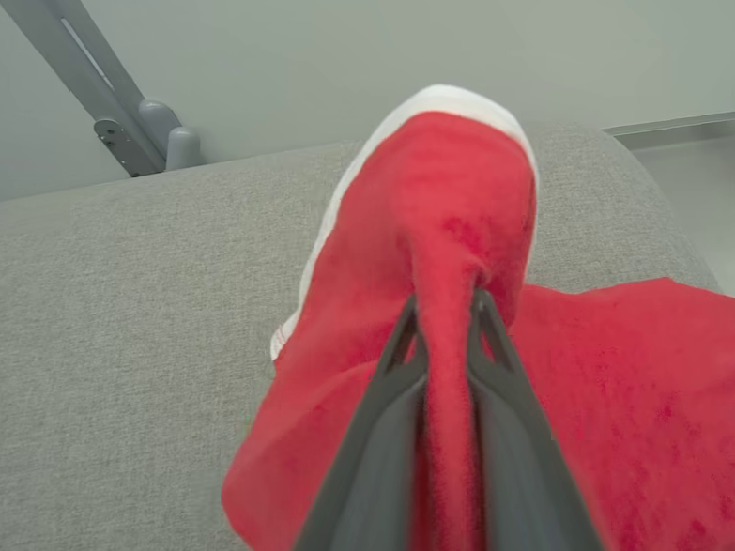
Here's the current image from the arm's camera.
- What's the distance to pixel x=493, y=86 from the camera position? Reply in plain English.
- Depth: 639 millimetres.
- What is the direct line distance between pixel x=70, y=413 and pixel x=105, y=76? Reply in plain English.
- Estimated: 499 millimetres.
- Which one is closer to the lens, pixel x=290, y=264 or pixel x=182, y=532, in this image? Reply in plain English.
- Closer: pixel x=182, y=532
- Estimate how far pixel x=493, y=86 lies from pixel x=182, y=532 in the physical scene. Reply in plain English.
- Around 624 millimetres.
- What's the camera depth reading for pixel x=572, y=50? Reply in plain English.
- Looks like 593 millimetres.
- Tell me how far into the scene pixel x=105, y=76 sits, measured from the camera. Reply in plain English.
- Maybe 610 millimetres.
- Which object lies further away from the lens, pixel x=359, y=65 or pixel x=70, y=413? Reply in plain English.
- Pixel x=359, y=65 sits farther back.
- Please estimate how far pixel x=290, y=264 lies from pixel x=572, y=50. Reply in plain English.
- Roughly 530 millimetres.
